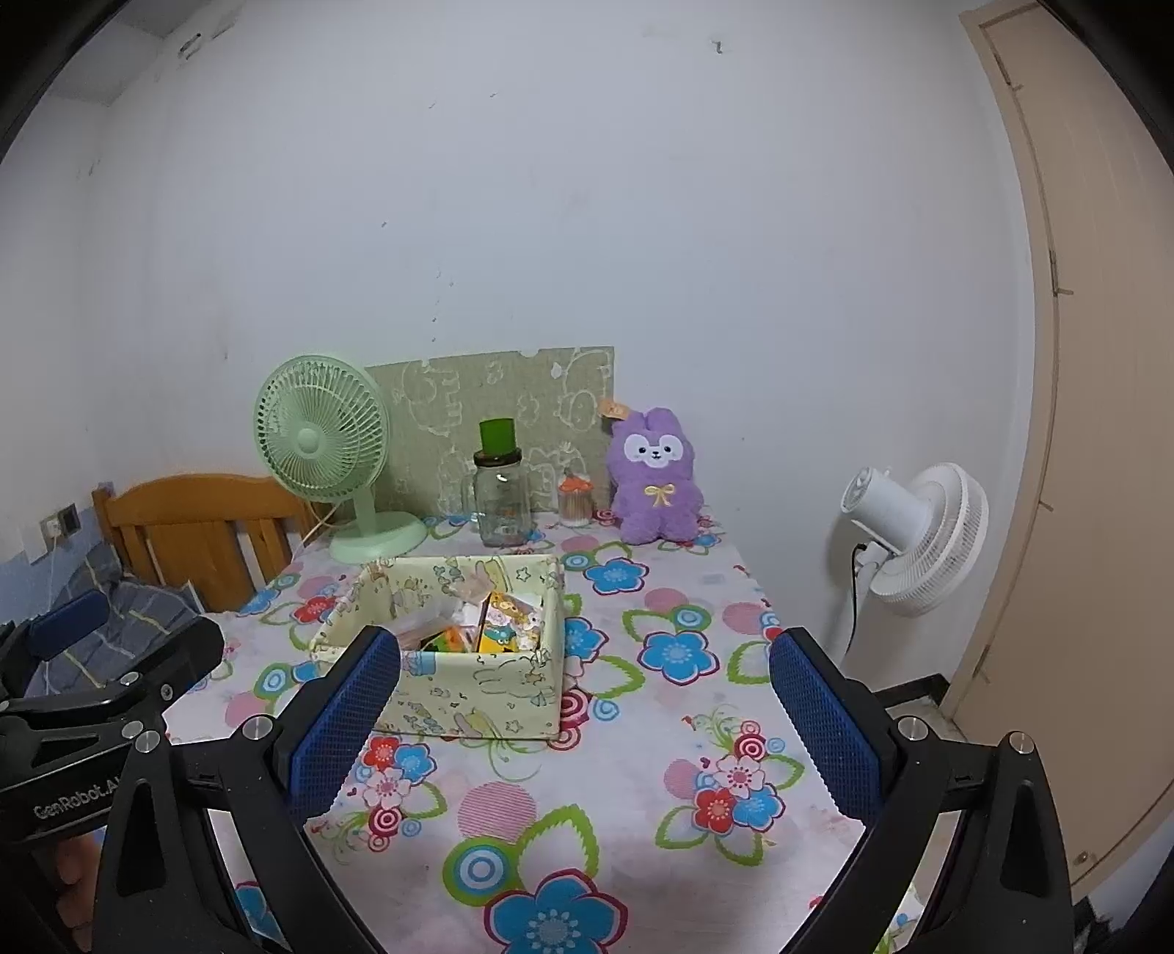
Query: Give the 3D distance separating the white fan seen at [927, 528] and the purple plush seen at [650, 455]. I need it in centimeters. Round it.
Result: About 50 cm
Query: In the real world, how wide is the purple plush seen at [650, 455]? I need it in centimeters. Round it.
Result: About 12 cm
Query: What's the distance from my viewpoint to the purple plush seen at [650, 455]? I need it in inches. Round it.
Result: About 27 in
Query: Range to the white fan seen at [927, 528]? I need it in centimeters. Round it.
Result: About 60 cm
